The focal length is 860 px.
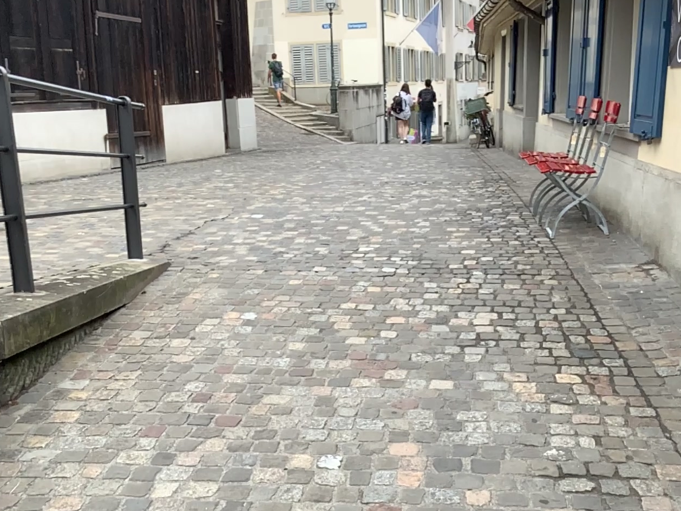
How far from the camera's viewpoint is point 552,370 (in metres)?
3.60

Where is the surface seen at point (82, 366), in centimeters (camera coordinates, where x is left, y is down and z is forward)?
(113, 49, 380)

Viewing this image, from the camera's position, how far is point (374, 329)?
419cm

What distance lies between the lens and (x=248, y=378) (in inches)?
143

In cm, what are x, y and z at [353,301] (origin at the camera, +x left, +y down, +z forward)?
(-7, 25, 467)

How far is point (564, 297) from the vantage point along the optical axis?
4599mm

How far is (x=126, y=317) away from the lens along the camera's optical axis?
443 cm

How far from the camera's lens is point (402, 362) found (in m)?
3.76

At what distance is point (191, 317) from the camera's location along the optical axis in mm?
4417

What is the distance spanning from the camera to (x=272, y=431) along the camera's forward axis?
3.13m

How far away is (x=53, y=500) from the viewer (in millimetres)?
2710
